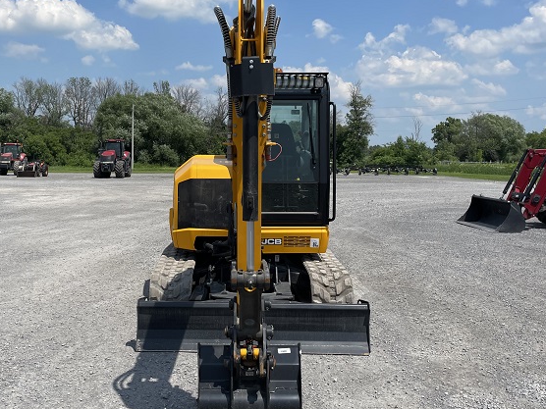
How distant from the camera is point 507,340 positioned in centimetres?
616

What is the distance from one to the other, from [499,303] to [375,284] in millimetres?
1658

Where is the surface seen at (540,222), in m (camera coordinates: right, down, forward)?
(7.48, 0.48, 16.70)

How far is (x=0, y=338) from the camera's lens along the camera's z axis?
18.5 ft

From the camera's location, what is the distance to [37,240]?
11561 millimetres

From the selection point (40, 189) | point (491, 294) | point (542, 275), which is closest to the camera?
point (491, 294)

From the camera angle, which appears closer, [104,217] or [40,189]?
[104,217]

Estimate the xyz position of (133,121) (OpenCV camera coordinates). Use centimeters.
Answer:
(-1391, -830, 5538)

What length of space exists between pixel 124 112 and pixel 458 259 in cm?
6002

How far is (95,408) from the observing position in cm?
419

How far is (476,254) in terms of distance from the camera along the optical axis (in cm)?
1129

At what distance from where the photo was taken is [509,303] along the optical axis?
7.67 metres

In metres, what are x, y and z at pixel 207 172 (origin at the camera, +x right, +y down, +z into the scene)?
(-0.71, -0.35, 6.12)

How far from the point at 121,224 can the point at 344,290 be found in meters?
9.93

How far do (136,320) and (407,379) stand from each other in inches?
120

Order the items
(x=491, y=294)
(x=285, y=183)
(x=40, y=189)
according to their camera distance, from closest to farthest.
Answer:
1. (x=285, y=183)
2. (x=491, y=294)
3. (x=40, y=189)

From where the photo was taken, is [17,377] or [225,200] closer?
[17,377]

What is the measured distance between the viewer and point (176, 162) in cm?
6274

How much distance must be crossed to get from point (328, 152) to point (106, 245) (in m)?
6.67

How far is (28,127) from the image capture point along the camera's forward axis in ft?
231

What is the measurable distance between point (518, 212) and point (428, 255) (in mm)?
4345

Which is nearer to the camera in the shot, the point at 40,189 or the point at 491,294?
the point at 491,294

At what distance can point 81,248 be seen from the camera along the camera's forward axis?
10.8 m
